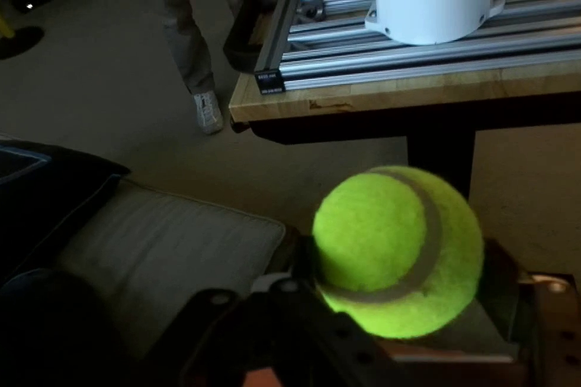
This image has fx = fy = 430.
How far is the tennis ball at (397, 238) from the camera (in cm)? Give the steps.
Actual size ≈ 6.1 cm
Endpoints: (389, 166), (408, 337)
Size in pixels = sqrt((408 - 389)^2 + (337 - 166)^2) = 172 px
Depth = focal length * actual size / size in pixels = 430 * 6.1 / 172 = 15.2 cm
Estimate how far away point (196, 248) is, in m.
0.843
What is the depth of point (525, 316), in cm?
12.4
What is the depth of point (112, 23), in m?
2.779
